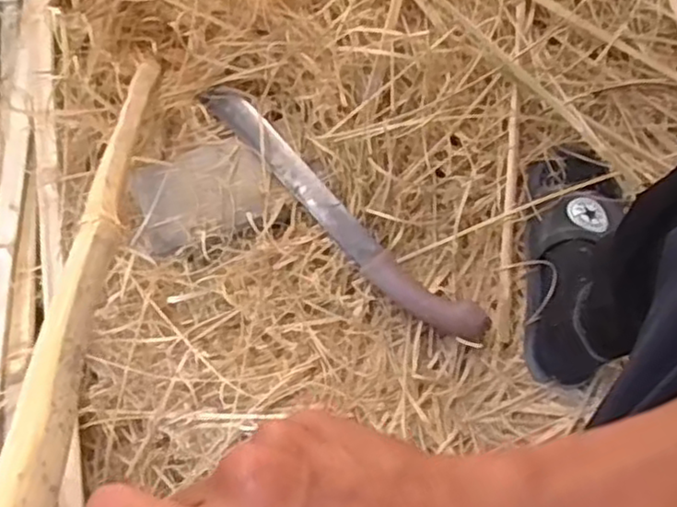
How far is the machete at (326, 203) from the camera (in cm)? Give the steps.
Edge pixels: (204, 94), (480, 341)
Physical size ≈ 38.9 cm
Apparent size = √((480 - 204)² + (341 - 94)²) = 370 px
Focal length ≈ 700 px
Distance = focal length × physical size / apparent size = 700 × 38.9 / 370 = 73.6 cm
